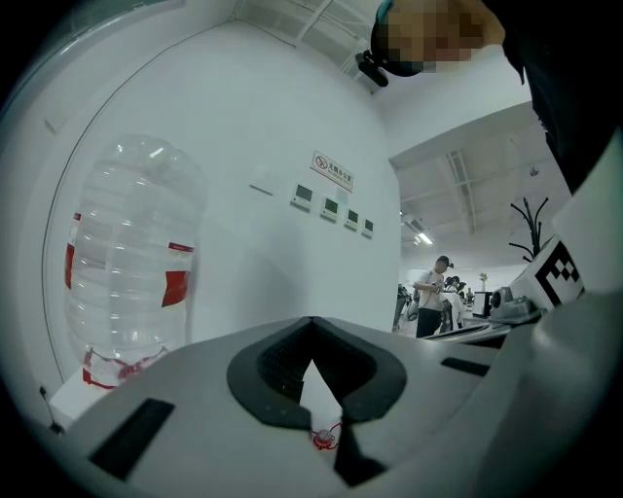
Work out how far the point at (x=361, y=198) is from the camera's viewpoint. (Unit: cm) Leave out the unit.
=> 72.6
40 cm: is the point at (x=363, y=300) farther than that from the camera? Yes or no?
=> yes
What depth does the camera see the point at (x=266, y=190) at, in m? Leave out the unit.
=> 0.466
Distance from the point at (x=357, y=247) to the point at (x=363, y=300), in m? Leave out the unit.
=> 0.255
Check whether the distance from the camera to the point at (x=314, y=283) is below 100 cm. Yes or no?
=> yes
